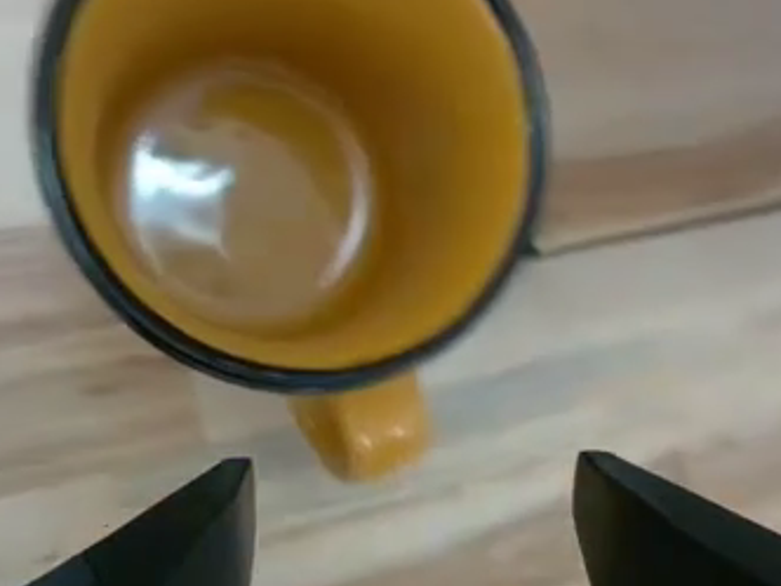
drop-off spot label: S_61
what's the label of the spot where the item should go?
S_61
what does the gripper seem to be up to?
it looks like it's lining up to grab the mug, maybe by its handle.
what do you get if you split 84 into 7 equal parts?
each part is 12.
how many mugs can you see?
just one
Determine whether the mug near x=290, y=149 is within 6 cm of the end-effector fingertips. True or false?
False
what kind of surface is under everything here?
it's a light wooden surface with visible grain.
